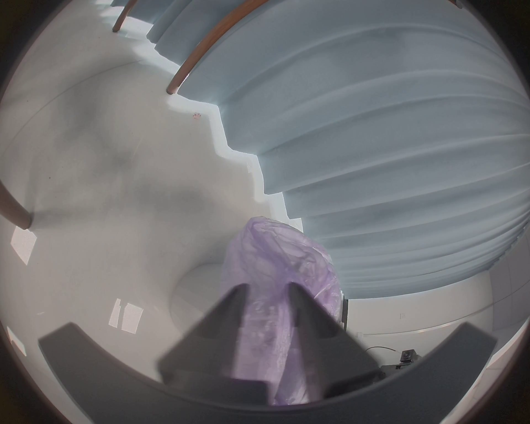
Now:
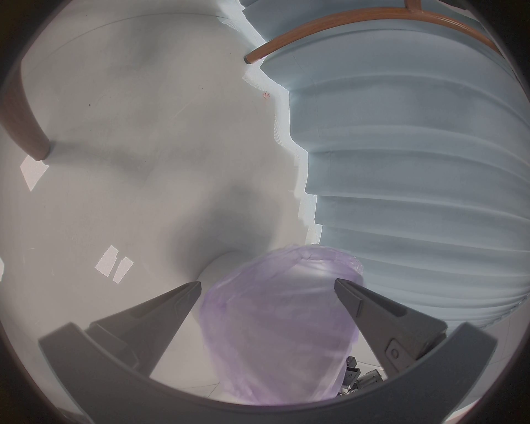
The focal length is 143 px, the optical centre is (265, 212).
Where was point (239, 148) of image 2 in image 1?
[178, 175]
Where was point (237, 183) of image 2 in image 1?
[186, 206]
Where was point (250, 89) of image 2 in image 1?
[177, 118]
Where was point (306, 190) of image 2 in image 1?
[266, 192]
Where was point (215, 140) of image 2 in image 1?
[153, 175]
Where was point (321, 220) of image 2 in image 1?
[295, 214]
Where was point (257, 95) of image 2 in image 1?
[186, 121]
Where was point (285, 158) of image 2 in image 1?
[234, 167]
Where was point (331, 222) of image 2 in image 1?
[304, 212]
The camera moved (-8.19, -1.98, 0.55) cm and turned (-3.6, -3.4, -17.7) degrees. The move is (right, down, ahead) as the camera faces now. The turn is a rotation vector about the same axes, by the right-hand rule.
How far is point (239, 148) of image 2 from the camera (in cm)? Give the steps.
Match in image 1: (178, 175)
Lens distortion: too large to triangulate
Depth: about 27.5 cm
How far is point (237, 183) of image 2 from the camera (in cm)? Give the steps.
Match in image 1: (186, 206)
Lens distortion: too large to triangulate
Depth: about 28.5 cm
